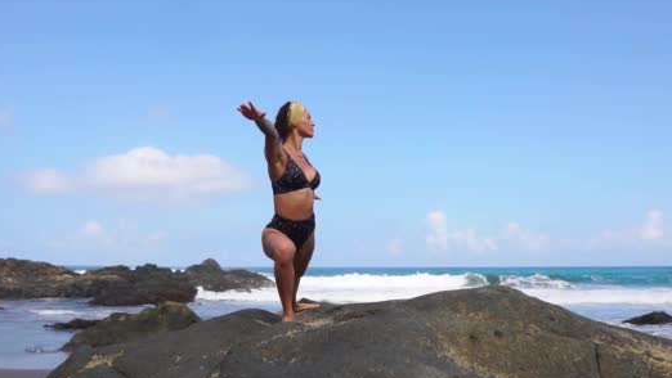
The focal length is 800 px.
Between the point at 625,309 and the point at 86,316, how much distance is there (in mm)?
17149

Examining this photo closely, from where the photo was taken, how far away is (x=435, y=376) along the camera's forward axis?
3.92 m

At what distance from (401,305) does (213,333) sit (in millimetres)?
1280

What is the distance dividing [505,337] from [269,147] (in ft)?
6.63

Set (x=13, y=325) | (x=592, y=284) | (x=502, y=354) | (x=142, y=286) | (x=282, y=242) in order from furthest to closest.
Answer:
(x=592, y=284) → (x=142, y=286) → (x=13, y=325) → (x=282, y=242) → (x=502, y=354)

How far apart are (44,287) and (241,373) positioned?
2838 centimetres

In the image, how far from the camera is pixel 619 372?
4311 mm

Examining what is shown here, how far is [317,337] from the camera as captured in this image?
14.3 feet

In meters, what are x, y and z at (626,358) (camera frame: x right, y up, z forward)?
(1.60, -0.93, 4.43)

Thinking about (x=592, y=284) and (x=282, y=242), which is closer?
(x=282, y=242)

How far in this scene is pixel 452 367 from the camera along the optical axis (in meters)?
4.07

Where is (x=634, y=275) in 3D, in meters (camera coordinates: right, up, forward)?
(24.84, -7.25, 66.89)

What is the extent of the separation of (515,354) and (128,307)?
2069 centimetres

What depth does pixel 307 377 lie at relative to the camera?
403 cm

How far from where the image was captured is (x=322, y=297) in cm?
3788

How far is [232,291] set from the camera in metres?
36.0

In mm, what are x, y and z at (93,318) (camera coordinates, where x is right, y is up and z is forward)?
(-5800, -3092, 18961)

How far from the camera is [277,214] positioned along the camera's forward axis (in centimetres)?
563

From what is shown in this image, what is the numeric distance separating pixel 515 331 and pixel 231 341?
1793mm

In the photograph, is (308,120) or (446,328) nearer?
(446,328)

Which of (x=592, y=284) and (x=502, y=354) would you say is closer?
(x=502, y=354)

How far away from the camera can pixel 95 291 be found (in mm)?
29923

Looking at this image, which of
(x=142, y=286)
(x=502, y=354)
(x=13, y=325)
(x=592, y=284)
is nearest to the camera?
(x=502, y=354)
